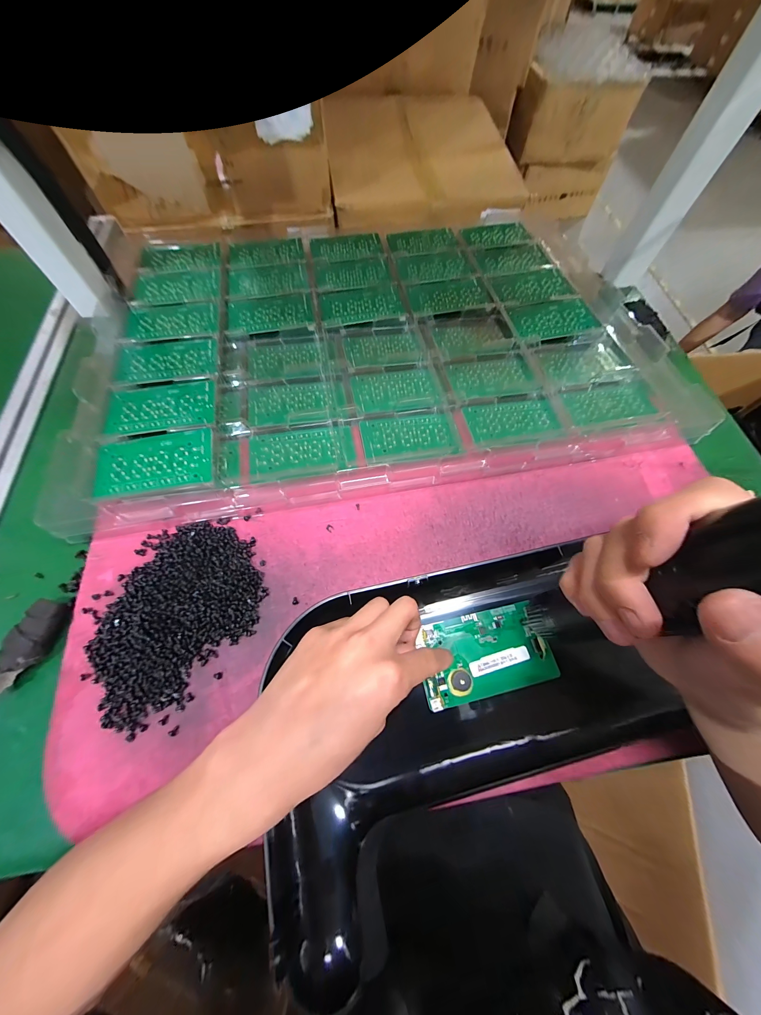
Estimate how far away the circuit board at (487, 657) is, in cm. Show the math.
Edge pixels: (423, 685), (552, 650)
Real size: about 10.7 cm
Apparent size = sqrt((552 - 423)^2 + (685 - 650)^2) = 134 px
Focal length: about 320 px
Depth = focal length * real size / apparent size = 320 * 10.7 / 134 = 25.6 cm
